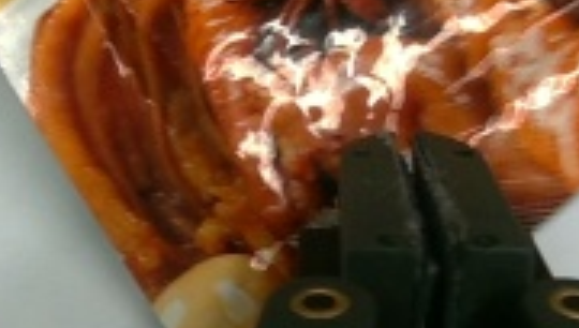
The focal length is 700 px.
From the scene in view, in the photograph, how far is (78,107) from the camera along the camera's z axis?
12.7 cm

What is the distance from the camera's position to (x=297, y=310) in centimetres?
6.9

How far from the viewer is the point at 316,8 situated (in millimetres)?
128

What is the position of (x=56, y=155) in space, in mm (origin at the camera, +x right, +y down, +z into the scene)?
(-43, -2, 135)

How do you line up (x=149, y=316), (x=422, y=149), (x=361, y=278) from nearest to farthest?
1. (x=361, y=278)
2. (x=422, y=149)
3. (x=149, y=316)

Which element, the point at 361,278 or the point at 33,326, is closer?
the point at 361,278

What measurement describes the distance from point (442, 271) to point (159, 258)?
0.187ft

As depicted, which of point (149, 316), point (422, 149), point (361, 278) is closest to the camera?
point (361, 278)

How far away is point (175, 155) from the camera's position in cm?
12.2

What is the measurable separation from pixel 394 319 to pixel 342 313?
0.010 metres

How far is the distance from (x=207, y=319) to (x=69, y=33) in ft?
0.191

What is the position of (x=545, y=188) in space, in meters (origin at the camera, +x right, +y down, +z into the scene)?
(0.045, 0.004, 0.121)

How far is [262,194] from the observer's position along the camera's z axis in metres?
0.119

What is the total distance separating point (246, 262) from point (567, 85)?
6.6cm

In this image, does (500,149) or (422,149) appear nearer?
(422,149)

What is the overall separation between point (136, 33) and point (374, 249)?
73 millimetres

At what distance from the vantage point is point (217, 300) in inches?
4.55

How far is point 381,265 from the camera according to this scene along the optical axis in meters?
0.074

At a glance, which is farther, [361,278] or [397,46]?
[397,46]

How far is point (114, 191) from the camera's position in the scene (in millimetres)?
123

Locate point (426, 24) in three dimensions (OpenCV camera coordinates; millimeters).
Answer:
(25, -26, 127)

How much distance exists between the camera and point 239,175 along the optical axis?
12.0cm

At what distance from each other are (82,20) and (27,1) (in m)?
0.012
